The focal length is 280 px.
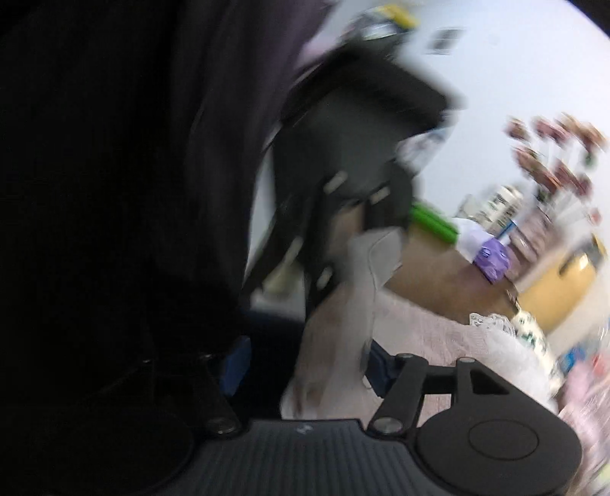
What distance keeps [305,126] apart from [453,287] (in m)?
0.392

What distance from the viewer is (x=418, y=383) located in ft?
0.247

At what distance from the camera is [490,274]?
23.19 inches

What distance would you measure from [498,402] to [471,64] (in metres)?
1.930

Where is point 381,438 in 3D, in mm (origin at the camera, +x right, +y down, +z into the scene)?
(17, 36, 54)

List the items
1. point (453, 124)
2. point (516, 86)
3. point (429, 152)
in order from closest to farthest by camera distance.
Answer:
point (429, 152) < point (516, 86) < point (453, 124)

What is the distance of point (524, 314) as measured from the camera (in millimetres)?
442

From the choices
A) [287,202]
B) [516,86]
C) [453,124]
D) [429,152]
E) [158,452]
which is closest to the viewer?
[158,452]

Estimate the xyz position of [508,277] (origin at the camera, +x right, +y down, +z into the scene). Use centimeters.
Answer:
(67.4, 0.5, 77.8)

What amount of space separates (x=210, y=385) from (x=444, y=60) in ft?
7.260

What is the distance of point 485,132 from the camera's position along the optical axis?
40.03 inches

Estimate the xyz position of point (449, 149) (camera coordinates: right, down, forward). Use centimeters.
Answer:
(73.1, -64.5, 122.3)

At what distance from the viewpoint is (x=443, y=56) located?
1383 millimetres

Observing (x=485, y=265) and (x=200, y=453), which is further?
(x=485, y=265)

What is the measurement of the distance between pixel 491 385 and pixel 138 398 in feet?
0.331

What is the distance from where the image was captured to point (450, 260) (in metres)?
0.523

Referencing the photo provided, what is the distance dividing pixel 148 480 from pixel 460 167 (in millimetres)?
1444

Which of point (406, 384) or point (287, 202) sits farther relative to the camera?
point (287, 202)

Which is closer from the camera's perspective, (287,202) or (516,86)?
(287,202)

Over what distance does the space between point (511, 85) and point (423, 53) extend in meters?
1.117

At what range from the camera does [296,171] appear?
0.169 m

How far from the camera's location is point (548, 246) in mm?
672

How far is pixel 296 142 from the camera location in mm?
159
